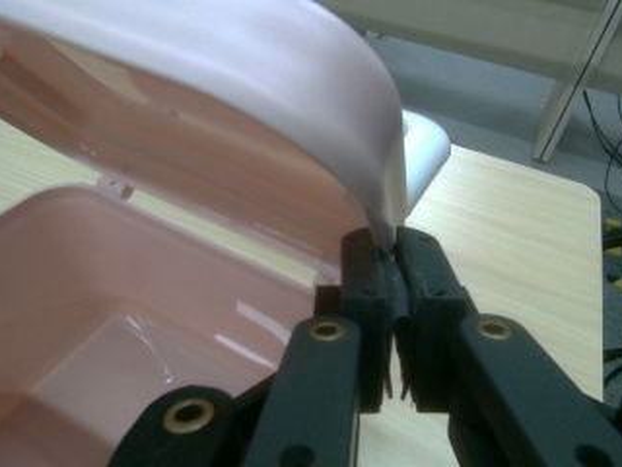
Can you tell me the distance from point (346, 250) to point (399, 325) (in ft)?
0.075

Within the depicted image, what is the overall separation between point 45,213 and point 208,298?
0.362ft

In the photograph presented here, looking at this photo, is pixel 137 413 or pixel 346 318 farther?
pixel 137 413

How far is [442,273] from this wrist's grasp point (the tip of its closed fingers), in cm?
2.9

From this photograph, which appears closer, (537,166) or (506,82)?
(537,166)

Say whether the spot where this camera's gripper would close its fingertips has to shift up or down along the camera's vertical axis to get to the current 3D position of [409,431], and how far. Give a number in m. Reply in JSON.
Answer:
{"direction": "down", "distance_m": 0.129}

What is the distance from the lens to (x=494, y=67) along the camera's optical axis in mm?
2033

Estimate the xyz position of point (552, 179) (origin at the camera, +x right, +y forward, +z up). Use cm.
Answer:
(29.1, 48.4, 6.4)

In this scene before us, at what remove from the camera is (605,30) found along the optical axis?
1.179m

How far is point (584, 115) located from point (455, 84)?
1.855 feet

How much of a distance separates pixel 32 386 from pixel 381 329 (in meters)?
0.319

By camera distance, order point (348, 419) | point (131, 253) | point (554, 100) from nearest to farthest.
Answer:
point (348, 419) → point (131, 253) → point (554, 100)

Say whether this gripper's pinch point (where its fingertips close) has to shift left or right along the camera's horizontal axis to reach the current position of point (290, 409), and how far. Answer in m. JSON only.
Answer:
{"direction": "left", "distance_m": 0.021}

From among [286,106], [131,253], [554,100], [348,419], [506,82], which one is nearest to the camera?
[348,419]

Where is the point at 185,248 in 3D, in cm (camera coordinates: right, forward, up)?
(-7.3, 25.7, -0.9)

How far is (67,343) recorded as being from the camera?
1.057 ft

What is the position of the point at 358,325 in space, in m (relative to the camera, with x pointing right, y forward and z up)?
(0.009, 0.077, -0.017)

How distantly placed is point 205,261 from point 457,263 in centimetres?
24.2

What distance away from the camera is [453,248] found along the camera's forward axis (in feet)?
1.324

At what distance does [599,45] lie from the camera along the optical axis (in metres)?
1.215

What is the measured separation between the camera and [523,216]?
1.436 feet

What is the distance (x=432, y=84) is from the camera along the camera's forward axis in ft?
6.209

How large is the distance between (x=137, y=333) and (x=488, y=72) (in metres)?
2.117

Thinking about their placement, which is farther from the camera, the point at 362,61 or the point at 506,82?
the point at 506,82

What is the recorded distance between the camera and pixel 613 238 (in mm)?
1144

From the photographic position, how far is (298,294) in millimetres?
232

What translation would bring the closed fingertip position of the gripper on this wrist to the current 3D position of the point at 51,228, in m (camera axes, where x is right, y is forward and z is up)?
(-0.179, 0.165, 0.009)
